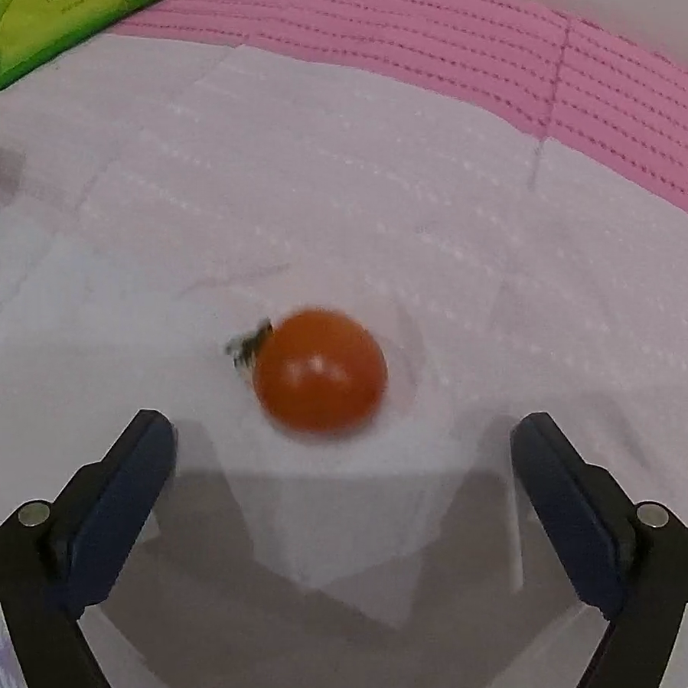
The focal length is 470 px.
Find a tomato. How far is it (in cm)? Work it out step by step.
Pixel: (321, 370)
Endpoints: (252, 370), (386, 370)
Size in the image = 386 − 252 = 134 px
Real size ≈ 3.2 cm
Depth = focal length × real size ÷ size in the image = 470 × 3.2 ÷ 134 = 11.2 cm
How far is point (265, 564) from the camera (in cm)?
10.1
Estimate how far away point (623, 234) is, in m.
0.15
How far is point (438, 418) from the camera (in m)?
0.12
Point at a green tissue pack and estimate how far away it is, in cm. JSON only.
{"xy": [40, 4], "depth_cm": 20.3}
